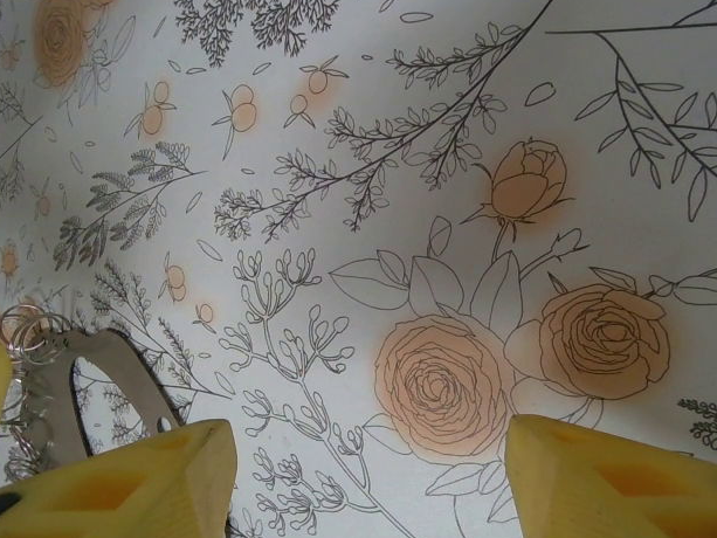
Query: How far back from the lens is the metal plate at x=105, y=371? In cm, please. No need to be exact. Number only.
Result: 20
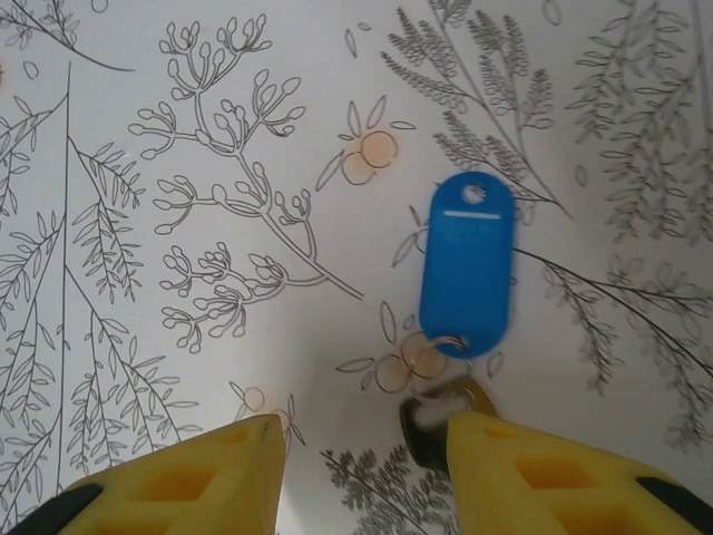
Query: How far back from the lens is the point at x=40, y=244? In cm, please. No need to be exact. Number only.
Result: 13
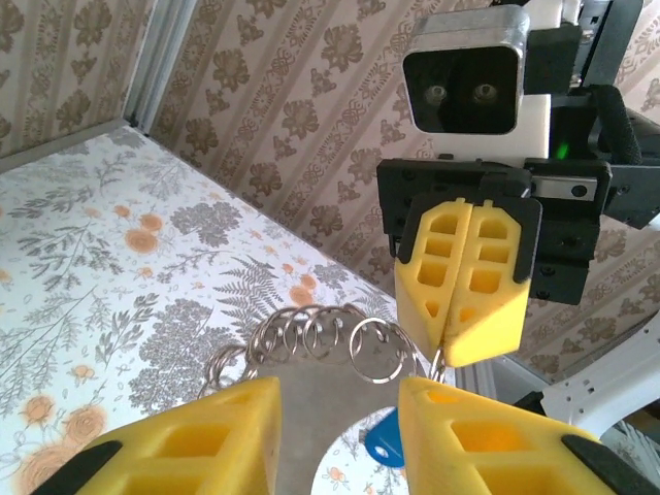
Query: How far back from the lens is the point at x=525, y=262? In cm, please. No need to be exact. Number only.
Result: 15
